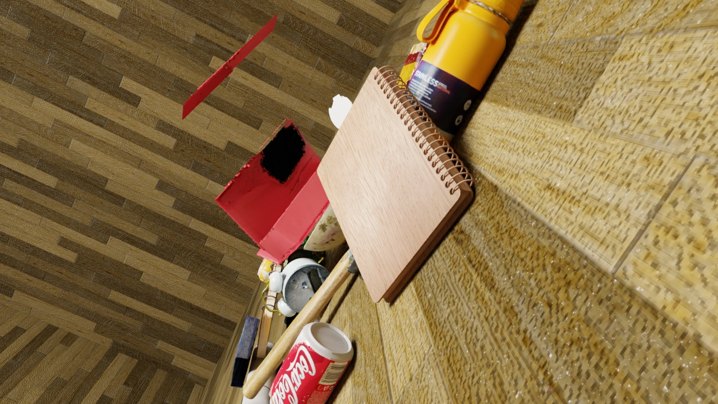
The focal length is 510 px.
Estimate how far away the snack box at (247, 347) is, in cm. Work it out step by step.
Opposite edges: (253, 317), (235, 387)
Actual size across the view ≈ 13.5 cm
Size in the image = sqrt((253 - 235)^2 + (387 - 317)^2) = 72 px
Distance from the camera = focal length * actual size / size in the image = 510 * 13.5 / 72 = 95.6 cm
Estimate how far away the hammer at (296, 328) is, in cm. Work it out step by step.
Opposite edges: (353, 257), (245, 397)
Actual size across the view ≈ 25.8 cm
Size in the image = sqrt((353 - 245)^2 + (397 - 257)^2) = 177 px
Distance from the camera = focal length * actual size / size in the image = 510 * 25.8 / 177 = 74.3 cm
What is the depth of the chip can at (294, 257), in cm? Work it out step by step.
Opposite edges: (282, 293), (324, 253)
Actual size across the view ≈ 11.6 cm
Size in the image = sqrt((324 - 282)^2 + (293 - 253)^2) = 58 px
Distance from the camera = focal length * actual size / size in the image = 510 * 11.6 / 58 = 102.0 cm
